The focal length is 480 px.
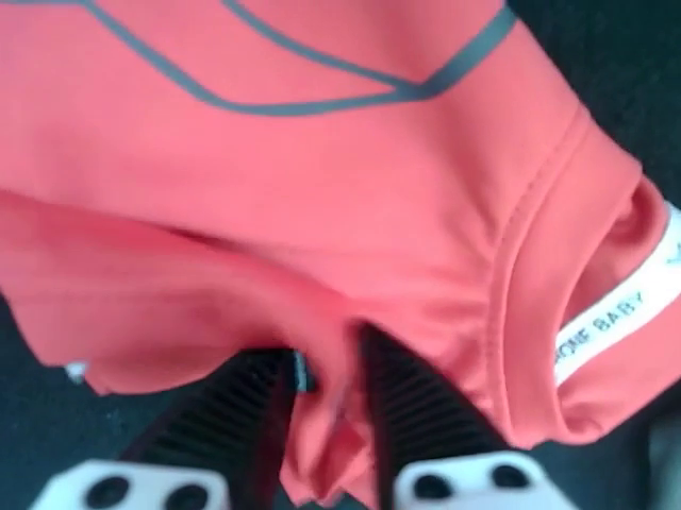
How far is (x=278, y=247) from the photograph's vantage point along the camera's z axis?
11.6 centimetres

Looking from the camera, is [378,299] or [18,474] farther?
[18,474]

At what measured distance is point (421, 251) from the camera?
11.9cm

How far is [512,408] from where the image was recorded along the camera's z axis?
0.428 feet

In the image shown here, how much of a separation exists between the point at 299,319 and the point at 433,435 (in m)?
0.044

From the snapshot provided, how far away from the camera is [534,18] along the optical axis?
115mm

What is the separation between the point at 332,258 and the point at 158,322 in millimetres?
49

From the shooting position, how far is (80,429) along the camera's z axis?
0.162m

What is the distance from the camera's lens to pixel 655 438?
0.159 meters

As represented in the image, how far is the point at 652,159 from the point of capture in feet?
0.417

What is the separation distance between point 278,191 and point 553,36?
75mm

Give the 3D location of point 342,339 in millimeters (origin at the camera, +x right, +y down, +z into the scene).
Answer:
(2, 23, 120)

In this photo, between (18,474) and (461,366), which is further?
(18,474)

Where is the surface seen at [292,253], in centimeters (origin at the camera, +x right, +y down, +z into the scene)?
(-1.0, 0.1, 11.7)

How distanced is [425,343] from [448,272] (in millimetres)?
20

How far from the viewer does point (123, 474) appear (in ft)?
0.243

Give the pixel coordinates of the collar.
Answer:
(532, 244)

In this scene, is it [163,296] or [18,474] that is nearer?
[163,296]
